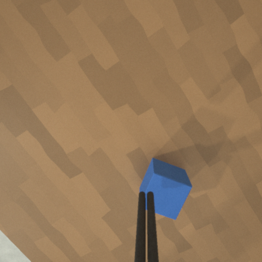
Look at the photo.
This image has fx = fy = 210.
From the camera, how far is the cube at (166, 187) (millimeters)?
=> roughly 151 mm
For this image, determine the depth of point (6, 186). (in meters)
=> roughly 0.193 m
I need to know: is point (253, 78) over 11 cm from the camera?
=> yep
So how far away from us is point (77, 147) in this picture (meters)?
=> roughly 0.180 m
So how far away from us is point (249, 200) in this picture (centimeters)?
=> roughly 18.2 cm
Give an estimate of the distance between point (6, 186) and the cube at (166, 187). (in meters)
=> roughly 0.142 m
